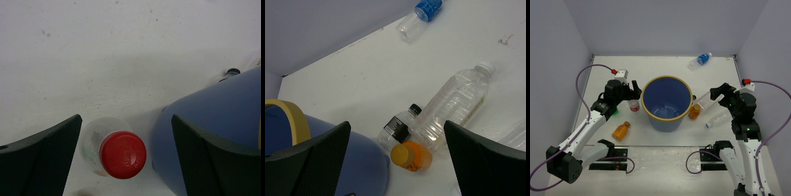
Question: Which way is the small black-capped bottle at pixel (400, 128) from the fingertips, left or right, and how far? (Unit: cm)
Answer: Looks like 0.5 cm right.

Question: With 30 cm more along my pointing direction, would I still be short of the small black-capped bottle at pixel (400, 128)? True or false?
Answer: False.

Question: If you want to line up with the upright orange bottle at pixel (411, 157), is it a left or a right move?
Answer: Hmm, right.

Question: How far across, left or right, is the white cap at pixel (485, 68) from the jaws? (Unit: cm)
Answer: 19.0 cm right, approximately.

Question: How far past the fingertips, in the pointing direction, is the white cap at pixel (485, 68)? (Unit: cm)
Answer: 19.3 cm forward.

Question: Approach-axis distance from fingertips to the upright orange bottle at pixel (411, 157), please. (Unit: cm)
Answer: 2.9 cm more.

